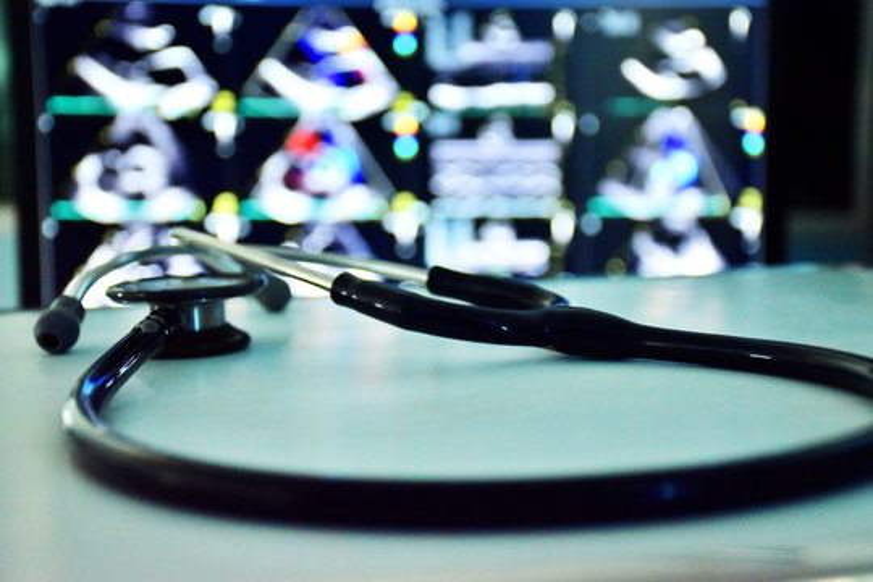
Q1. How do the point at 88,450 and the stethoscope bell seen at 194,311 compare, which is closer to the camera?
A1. That's the point at 88,450.

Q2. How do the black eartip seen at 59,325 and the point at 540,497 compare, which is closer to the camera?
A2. That's the point at 540,497.

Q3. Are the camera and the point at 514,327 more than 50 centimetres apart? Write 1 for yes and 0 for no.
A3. 0

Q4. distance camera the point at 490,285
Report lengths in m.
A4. The camera is 0.440 metres from the point at 490,285.

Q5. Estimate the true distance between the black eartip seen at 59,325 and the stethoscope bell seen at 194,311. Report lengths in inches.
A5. Looks like 1.7 inches.

